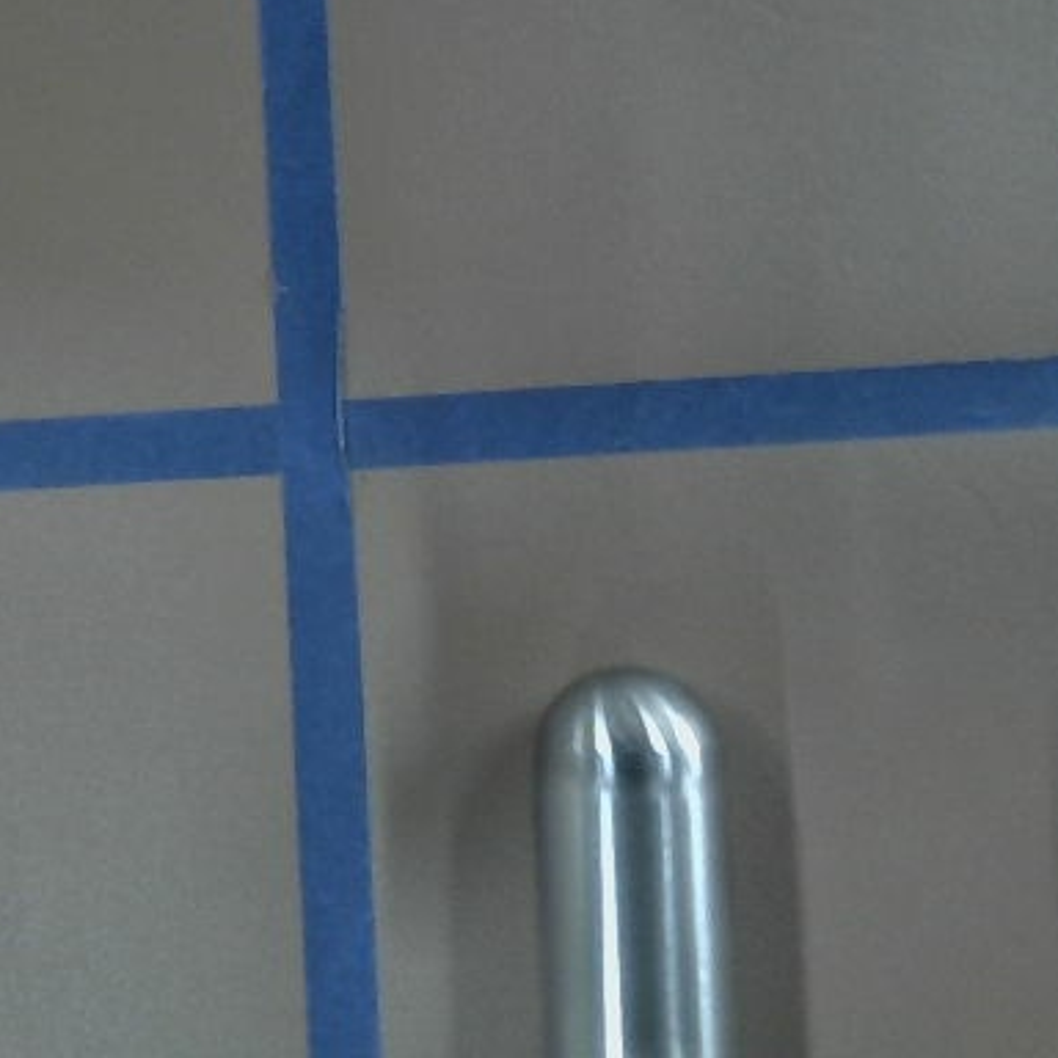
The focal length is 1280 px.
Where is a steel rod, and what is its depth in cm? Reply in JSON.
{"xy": [629, 863], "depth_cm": 16.6}
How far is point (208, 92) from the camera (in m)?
0.185
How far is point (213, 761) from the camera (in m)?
0.180
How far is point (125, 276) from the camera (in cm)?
18.4
